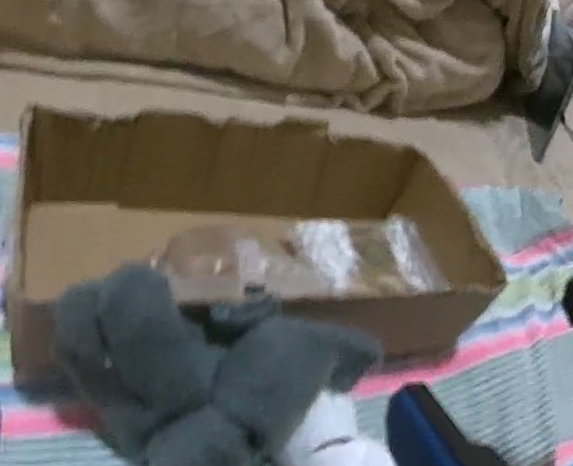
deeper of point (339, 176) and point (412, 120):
point (412, 120)
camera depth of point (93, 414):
228 millimeters
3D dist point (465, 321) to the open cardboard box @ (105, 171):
225 millimeters
